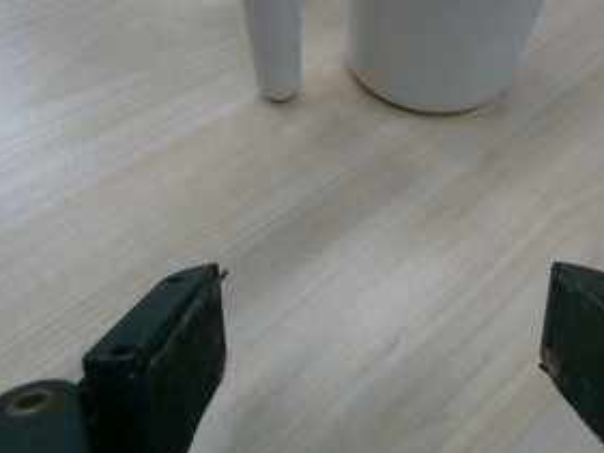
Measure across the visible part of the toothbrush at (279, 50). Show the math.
Real size: about 1.7 cm
Opposite edges: (252, 50), (299, 50)
Apparent size = 299 - 252 = 47 px
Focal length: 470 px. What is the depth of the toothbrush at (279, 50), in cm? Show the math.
Depth = focal length * real size / apparent size = 470 * 1.7 / 47 = 17.0 cm
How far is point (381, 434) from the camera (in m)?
0.119
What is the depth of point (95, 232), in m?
0.147
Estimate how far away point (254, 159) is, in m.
0.168
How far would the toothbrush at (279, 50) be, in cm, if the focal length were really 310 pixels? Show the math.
Depth = focal length * real size / apparent size = 310 * 1.7 / 47 = 11.2 cm
